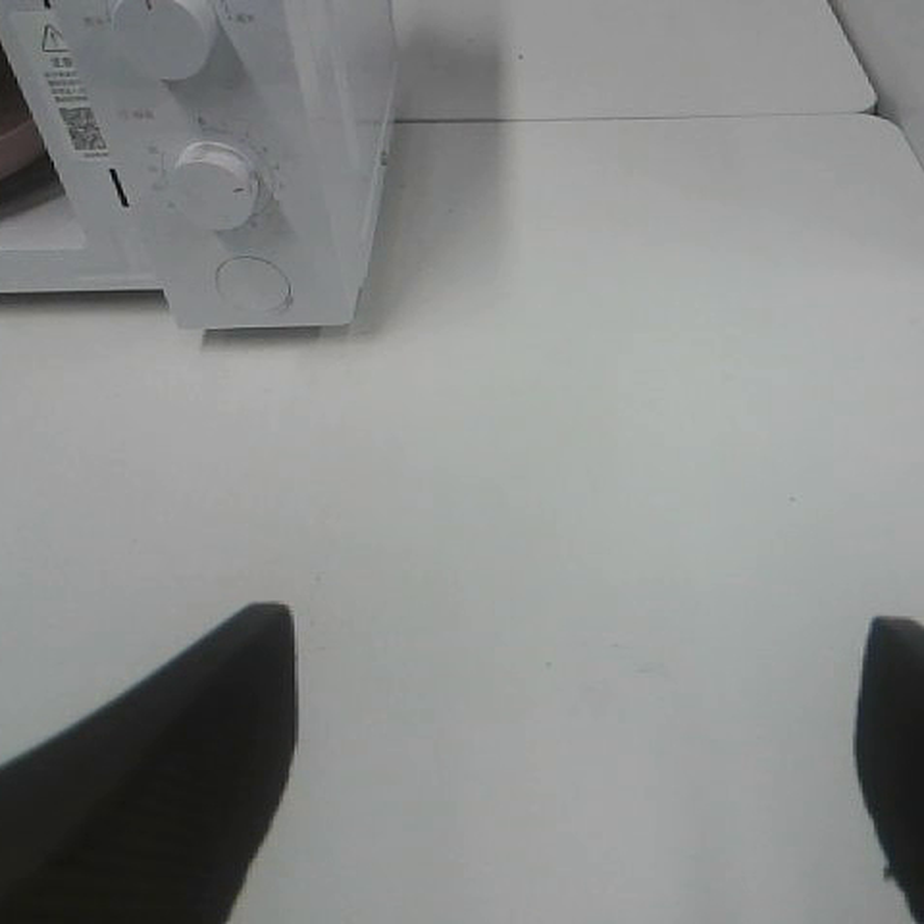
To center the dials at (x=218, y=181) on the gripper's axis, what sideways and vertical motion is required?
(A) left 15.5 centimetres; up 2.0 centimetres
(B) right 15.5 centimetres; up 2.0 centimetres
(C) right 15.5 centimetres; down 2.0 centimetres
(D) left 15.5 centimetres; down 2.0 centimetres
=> (A)
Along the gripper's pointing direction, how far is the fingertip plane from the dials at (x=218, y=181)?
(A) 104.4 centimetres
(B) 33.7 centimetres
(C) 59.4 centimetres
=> (B)
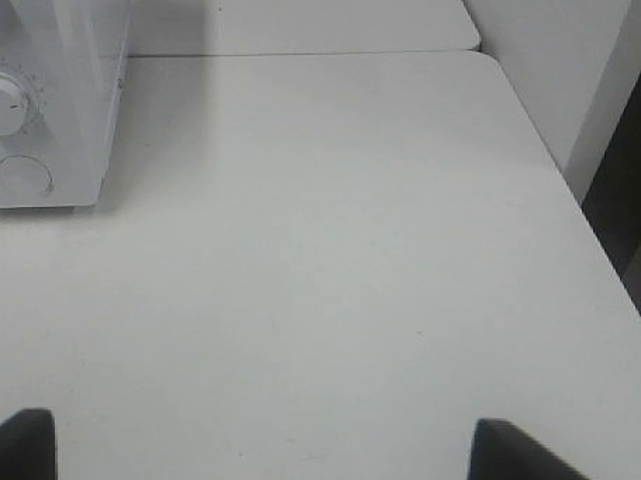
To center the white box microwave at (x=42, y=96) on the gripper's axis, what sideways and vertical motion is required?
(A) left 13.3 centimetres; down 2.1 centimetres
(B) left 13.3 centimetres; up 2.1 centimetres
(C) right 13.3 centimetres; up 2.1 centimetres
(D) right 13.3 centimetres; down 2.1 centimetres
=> (B)
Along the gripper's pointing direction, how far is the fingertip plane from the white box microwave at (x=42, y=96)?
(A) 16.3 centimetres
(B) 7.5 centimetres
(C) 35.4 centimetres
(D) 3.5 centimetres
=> (C)
